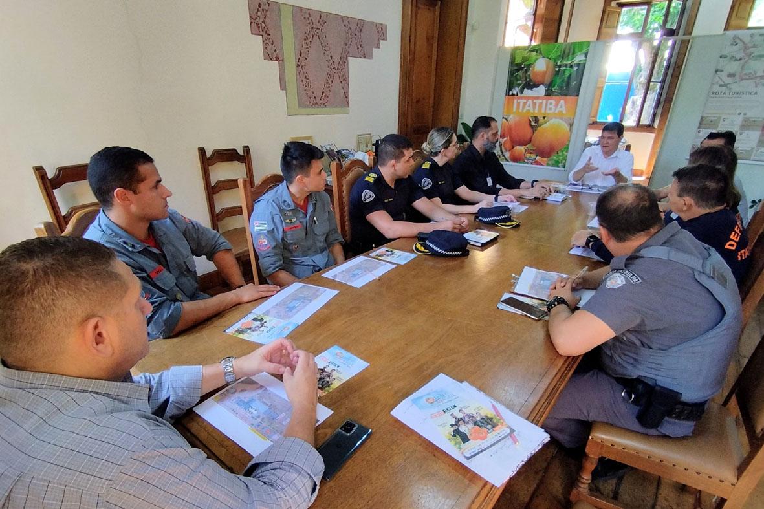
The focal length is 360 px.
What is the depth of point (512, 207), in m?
2.578
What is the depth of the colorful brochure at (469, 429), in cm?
75.9
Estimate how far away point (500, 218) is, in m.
2.164
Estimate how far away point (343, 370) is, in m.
0.942
